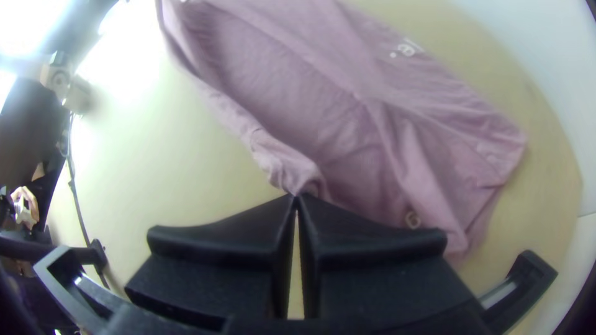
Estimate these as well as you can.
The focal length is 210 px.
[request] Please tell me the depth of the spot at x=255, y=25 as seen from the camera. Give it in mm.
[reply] Roughly 259 mm from the viewpoint.
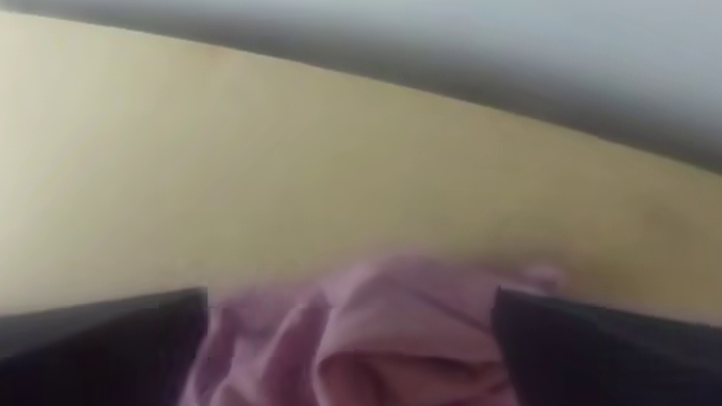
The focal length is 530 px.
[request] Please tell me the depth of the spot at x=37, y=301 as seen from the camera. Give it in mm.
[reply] Roughly 260 mm from the viewpoint.
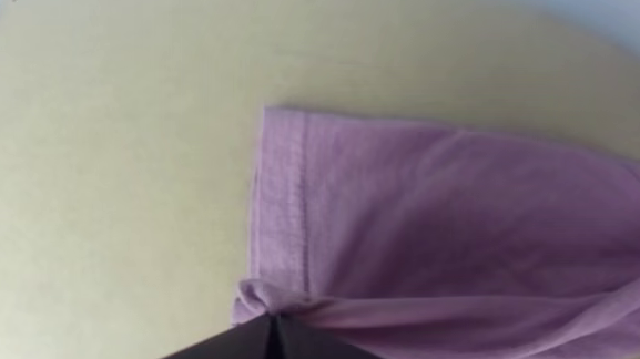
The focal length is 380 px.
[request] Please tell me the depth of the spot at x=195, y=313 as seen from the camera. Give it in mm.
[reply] Roughly 170 mm from the viewpoint.
